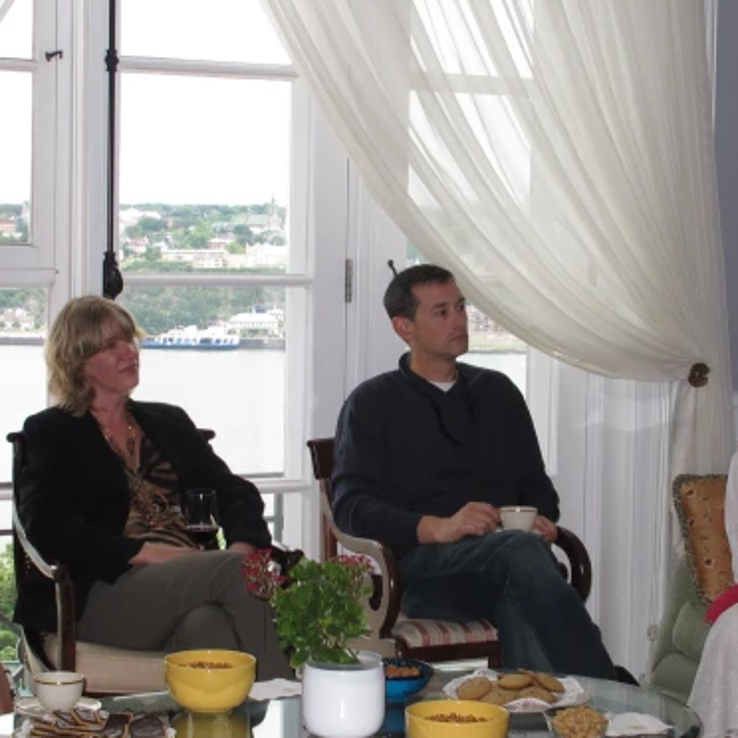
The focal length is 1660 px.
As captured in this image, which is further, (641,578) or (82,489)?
(641,578)

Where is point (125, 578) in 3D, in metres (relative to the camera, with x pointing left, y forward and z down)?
(0.57, 3.88, 0.49)

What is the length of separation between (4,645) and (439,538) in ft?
4.38

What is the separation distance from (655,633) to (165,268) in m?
1.71

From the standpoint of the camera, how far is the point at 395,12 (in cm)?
444

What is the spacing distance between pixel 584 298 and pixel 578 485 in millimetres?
632

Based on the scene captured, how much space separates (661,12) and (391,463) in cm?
153

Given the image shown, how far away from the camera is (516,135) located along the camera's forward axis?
4.61 meters

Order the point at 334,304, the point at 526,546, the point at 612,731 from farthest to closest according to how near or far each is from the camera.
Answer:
the point at 334,304 → the point at 526,546 → the point at 612,731

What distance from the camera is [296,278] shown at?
4630 millimetres

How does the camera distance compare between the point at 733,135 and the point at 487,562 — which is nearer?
the point at 487,562

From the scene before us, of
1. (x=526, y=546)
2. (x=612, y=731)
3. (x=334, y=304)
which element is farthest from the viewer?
(x=334, y=304)

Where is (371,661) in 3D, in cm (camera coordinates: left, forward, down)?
(-1, 294, 52)

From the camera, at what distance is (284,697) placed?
3.11 meters

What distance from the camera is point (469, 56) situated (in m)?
4.58

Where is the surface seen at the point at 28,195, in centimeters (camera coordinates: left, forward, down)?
(89, 440, -46)

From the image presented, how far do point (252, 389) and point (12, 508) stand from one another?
2.56ft

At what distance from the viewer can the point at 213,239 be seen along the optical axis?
4565 millimetres

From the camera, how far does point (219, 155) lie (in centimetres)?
456

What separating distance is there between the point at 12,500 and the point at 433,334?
116cm

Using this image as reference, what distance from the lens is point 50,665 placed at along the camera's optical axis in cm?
379

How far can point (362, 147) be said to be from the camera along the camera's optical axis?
4403mm
